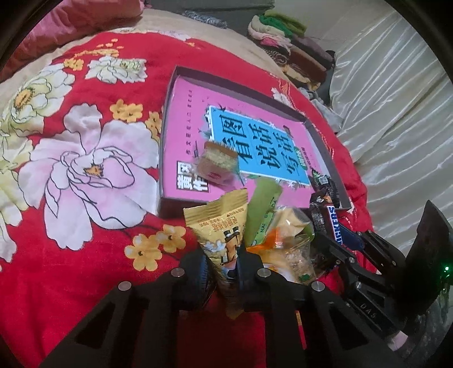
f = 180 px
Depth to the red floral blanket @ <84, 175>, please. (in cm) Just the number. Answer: 10.9
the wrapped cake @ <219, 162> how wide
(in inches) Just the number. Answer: 1.6
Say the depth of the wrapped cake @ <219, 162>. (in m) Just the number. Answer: 0.158
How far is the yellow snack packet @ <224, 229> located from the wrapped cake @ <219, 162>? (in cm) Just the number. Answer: 7.9
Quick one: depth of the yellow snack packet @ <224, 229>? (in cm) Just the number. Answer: 9.5
